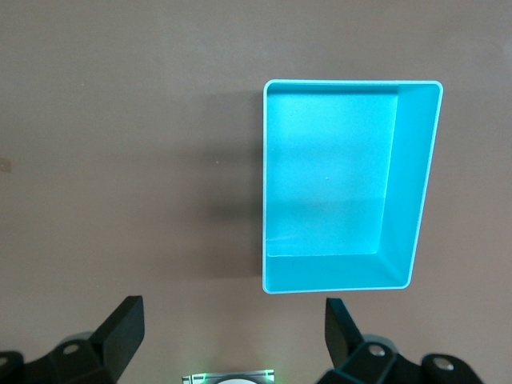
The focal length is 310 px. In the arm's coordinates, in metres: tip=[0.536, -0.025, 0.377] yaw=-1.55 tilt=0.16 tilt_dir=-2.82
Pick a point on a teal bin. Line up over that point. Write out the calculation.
Teal bin: pixel (411, 183)
Spot straight below the gripper: (238, 169)
Offset right in the image ≈ 0.269 m
Offset up in the image ≈ -0.016 m
Image right, in the arm's axes = (cos(yaw), sin(yaw)) = (cos(-1.55), sin(-1.55)) = (0.021, -1.000)
Image up, in the arm's axes = (-sin(yaw), cos(yaw)) = (1.000, 0.021)
Move = offset right × image right + offset up × image up = 0.269 × (0.021, -1.000) + (-0.016) × (1.000, 0.021) = (-0.010, -0.269) m
Target = tip + move = (0.536, -0.025) + (-0.010, -0.269) = (0.526, -0.294) m
Distance to move = √((-0.010)² + (-0.269)²) = 0.269 m
Lined up to begin with (within 0.02 m)? 0.269 ≥ 0.02, so no
